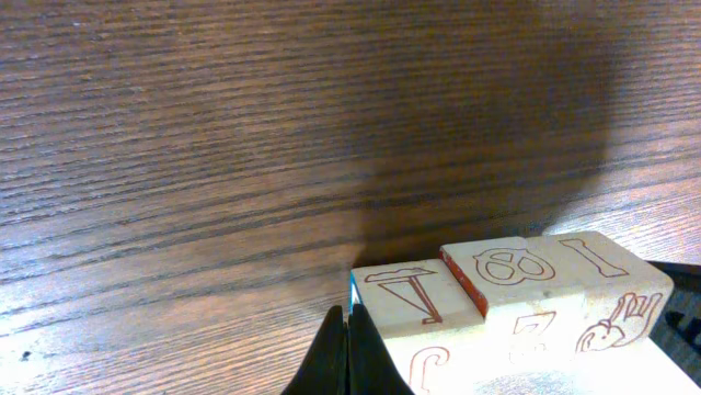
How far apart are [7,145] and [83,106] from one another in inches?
0.69

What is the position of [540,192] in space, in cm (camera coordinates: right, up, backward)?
(7.1, 0.2, -13.4)

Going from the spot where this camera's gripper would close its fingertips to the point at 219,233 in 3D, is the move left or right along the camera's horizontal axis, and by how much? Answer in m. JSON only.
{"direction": "left", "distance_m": 0.036}

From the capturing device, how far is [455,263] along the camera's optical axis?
108 mm

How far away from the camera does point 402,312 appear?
0.313 ft

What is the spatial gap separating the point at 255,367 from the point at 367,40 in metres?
0.108

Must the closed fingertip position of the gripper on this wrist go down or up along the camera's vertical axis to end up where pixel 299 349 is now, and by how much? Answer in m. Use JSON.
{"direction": "down", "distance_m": 0.019}

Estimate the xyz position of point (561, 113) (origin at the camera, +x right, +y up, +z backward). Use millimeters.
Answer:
(73, 30, -123)

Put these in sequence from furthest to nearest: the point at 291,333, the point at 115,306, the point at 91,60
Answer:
the point at 291,333, the point at 115,306, the point at 91,60

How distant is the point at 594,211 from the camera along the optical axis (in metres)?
0.149

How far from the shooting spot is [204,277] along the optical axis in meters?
0.101

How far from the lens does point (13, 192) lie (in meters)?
0.079

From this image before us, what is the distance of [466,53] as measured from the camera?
10.4 centimetres

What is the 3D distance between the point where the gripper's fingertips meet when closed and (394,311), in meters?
0.013

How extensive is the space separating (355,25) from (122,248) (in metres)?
0.083

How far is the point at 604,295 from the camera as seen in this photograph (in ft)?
0.329

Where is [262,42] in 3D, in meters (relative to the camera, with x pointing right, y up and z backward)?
(-0.022, 0.038, -0.085)

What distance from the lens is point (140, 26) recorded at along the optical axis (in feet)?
0.250

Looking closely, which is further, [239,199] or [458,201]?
[458,201]

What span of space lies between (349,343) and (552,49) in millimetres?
109

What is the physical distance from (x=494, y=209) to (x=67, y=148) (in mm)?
127

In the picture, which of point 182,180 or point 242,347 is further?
point 242,347

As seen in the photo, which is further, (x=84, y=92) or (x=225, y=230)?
(x=225, y=230)

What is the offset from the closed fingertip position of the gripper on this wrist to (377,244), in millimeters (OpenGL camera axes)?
(9, 19, -22)

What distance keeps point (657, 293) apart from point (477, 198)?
5.8 centimetres

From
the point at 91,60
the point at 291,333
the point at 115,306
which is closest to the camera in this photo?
the point at 91,60

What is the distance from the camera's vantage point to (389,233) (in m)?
0.117
